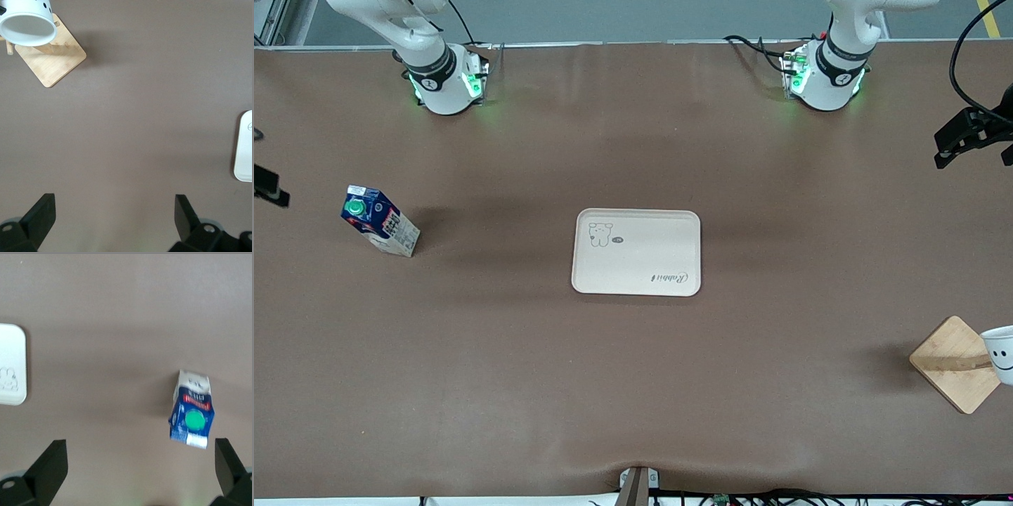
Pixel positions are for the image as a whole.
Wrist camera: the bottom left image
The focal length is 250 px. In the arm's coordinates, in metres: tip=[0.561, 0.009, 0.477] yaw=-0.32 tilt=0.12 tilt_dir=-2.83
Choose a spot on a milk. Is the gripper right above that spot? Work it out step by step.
Milk: pixel (193, 415)
Going straight down, the gripper lands at: (169, 340)
Gap right in the picture ≈ 0.051 m
Gap up in the picture ≈ -0.110 m
Picture right, in the arm's axes = (cos(yaw), sin(yaw)) = (cos(-0.32), sin(-0.32)) = (0.949, -0.315)
Picture up, in the arm's axes = (-sin(yaw), cos(yaw)) = (0.315, 0.949)
Move = gap right * picture right + gap up * picture up = 0.051 * (0.949, -0.315) + (-0.110) * (0.315, 0.949) = (0.014, -0.120) m
Target = tip + move = (0.561, 0.009) + (0.014, -0.120) = (0.575, -0.111) m
Length of the move = sqrt(0.014^2 + (-0.120)^2) = 0.121 m
Lined up (within 0.02 m)? 0.121 >= 0.02, so no
